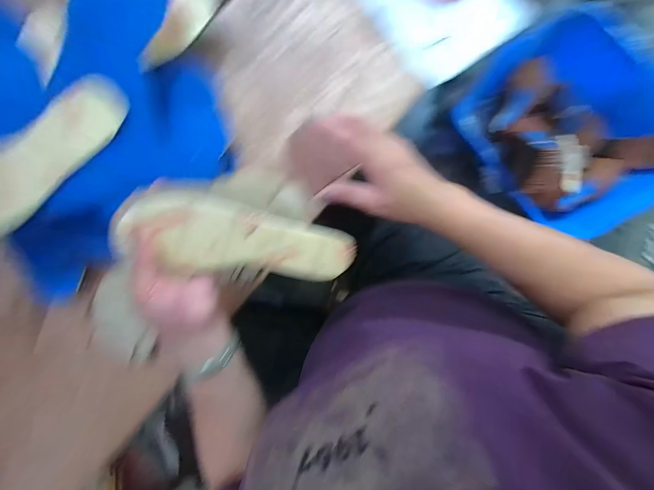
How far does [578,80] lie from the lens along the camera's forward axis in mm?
915

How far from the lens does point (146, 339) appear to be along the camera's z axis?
1.193 ft

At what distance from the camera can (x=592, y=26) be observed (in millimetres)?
835

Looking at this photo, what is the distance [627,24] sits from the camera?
0.809 meters

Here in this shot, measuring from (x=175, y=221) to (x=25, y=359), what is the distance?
0.362 meters

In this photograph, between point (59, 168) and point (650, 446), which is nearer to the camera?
point (650, 446)

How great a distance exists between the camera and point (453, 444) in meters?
0.155

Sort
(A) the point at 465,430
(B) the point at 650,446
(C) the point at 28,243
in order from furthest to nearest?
(C) the point at 28,243
(A) the point at 465,430
(B) the point at 650,446

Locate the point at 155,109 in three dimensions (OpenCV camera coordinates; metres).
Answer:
(-0.200, -0.158, 0.331)

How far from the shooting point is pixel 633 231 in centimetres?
100.5

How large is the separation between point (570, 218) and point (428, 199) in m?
0.967

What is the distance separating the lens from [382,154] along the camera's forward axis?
26.1 cm

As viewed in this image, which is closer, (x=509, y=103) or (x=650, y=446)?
(x=650, y=446)

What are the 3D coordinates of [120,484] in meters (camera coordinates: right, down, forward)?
(-0.567, 0.658, 0.777)

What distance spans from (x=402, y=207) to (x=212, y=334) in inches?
9.40

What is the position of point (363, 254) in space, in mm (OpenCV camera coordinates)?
(61, 16, 468)

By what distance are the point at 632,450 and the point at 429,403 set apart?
8.8cm

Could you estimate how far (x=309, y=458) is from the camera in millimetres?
191

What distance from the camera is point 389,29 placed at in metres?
0.363

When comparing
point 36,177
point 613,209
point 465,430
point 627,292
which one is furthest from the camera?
point 613,209

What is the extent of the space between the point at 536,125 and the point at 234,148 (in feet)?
3.213

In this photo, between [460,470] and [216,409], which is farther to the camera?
[216,409]

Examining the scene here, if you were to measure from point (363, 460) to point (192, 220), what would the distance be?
23.8 centimetres
